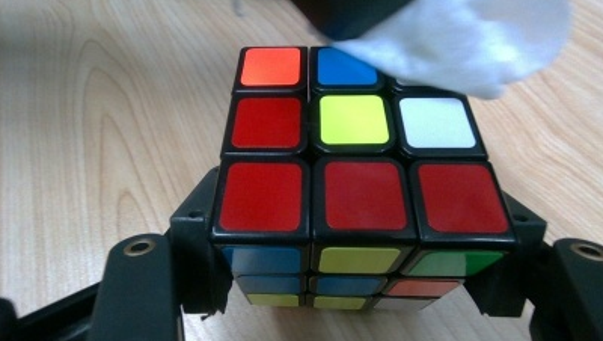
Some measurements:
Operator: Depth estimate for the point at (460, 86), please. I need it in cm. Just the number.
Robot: 6.6
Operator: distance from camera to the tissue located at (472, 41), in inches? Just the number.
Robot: 2.6
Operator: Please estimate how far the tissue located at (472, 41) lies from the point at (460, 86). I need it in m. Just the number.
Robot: 0.009
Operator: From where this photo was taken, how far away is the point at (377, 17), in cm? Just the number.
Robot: 7.4
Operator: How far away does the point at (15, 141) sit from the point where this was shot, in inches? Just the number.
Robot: 6.1
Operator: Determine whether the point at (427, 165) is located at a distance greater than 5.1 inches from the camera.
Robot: no
